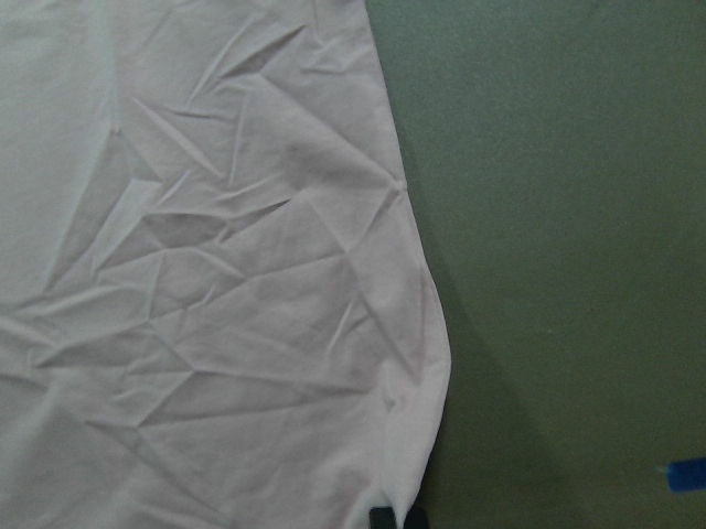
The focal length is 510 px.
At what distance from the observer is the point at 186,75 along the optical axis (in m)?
0.218

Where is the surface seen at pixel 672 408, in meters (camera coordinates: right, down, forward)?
(0.110, 0.051, 0.176)

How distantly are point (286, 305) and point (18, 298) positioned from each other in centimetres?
11.6

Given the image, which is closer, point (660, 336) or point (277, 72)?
point (660, 336)

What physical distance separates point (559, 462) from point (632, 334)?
52mm

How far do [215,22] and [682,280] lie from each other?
0.695ft

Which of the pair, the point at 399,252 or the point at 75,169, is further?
the point at 75,169

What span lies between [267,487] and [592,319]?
13.5 centimetres

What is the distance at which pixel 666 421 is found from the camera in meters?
0.176

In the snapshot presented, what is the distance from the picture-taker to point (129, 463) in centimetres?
20.0

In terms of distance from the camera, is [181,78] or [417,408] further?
[181,78]

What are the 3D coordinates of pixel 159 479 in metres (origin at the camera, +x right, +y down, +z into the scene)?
(-0.076, 0.085, 0.198)

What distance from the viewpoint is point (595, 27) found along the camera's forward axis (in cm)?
19.7

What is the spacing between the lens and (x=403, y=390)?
18.9cm

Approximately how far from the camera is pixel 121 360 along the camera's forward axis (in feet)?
0.675

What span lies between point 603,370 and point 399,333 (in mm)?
73

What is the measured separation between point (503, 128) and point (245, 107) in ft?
0.345

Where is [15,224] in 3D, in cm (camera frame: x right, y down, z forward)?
(-14.6, -1.7, 21.9)

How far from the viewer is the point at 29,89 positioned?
0.226 metres

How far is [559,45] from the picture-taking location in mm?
198

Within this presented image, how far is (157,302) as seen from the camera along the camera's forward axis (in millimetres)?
207
